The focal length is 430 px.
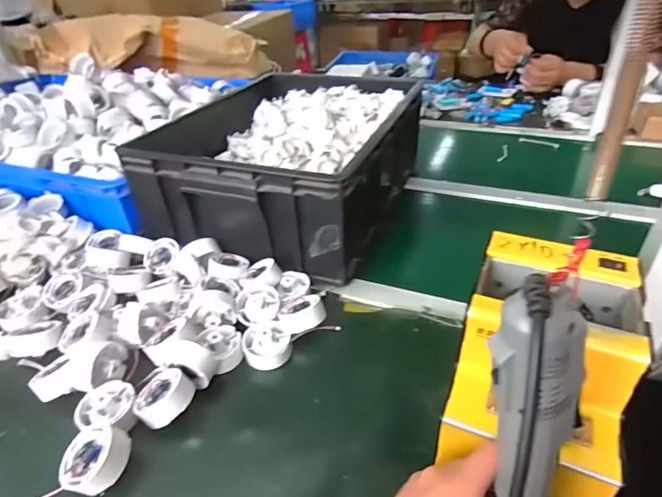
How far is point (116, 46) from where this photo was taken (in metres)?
1.229

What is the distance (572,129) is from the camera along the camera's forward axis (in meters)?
1.010

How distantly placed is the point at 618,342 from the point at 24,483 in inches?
20.59

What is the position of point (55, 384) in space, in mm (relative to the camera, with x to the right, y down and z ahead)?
(-294, 145, 457)

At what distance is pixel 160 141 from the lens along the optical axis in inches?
27.78

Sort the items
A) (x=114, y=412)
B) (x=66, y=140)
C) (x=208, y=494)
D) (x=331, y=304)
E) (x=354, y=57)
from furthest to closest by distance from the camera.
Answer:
(x=354, y=57) → (x=66, y=140) → (x=331, y=304) → (x=114, y=412) → (x=208, y=494)

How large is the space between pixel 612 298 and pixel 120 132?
746mm

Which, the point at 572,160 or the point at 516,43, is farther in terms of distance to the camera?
the point at 516,43

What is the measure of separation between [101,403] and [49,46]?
125.3 centimetres

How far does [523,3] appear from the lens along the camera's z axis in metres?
1.395

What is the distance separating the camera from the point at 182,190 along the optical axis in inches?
22.84

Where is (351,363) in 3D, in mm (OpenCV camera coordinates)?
(23, 130, 483)

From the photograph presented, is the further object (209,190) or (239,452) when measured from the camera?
(209,190)

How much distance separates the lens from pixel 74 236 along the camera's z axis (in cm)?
65.9

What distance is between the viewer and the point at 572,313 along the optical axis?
19.4 centimetres

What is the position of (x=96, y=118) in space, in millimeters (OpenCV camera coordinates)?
(-411, -228, 753)

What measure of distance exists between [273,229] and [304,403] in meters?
0.226

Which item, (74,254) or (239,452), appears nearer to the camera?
(239,452)

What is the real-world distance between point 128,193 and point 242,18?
1.853 meters

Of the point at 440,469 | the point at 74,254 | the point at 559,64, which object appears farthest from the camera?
the point at 559,64

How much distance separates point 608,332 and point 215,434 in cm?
35.7

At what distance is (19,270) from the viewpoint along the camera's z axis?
61.7cm

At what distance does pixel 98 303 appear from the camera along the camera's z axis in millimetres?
543
